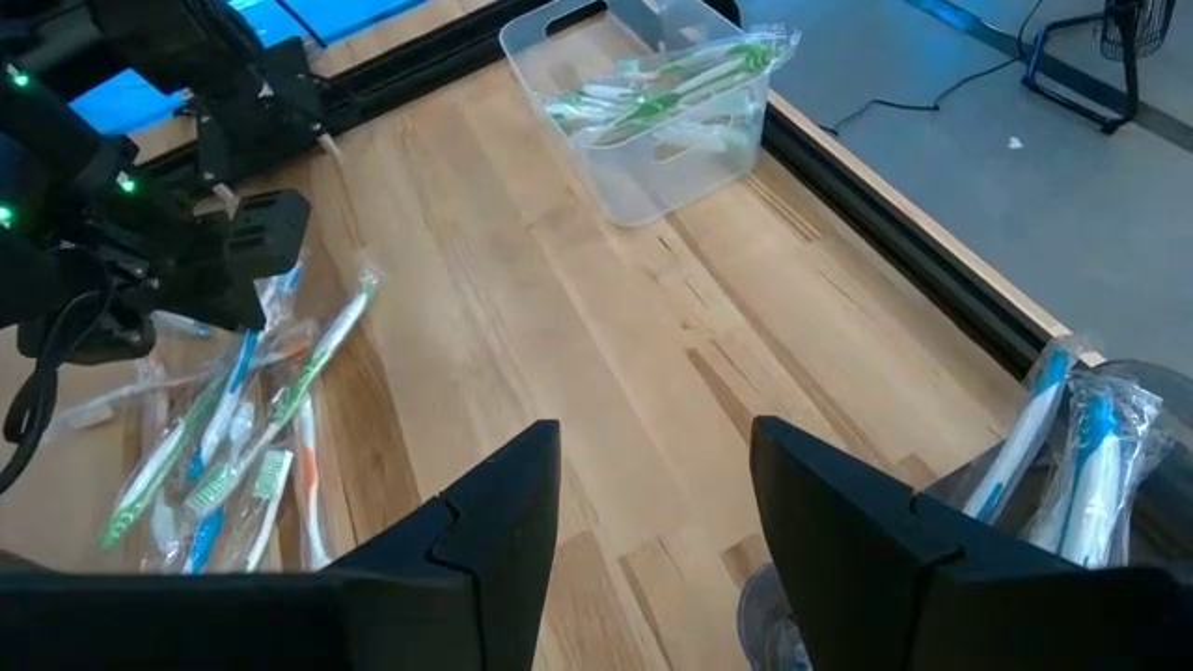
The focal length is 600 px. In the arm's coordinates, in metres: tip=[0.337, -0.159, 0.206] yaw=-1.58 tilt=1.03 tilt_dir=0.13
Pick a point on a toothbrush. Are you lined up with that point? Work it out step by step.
Toothbrush: at (220, 478)
Going straight down, the gripper lands at: (735, 645)
Offset right in the image ≈ -0.298 m
Offset up in the image ≈ 0.101 m
Image right, in the arm's axes = (cos(yaw), sin(yaw)) = (cos(-1.58), sin(-1.58)) = (-0.009, -1.000)
Image up, in the arm's axes = (-sin(yaw), cos(yaw)) = (1.000, -0.009)
Move = offset right × image right + offset up × image up = -0.298 × (-0.009, -1.000) + 0.101 × (1.000, -0.009) = (0.104, 0.297) m
Target = tip + move = (0.337, -0.159) + (0.104, 0.297) = (0.441, 0.138) m
Length of the move = √(0.104² + 0.297²) = 0.315 m
Lined up (within 0.02 m)? 0.315 ≥ 0.02, so no
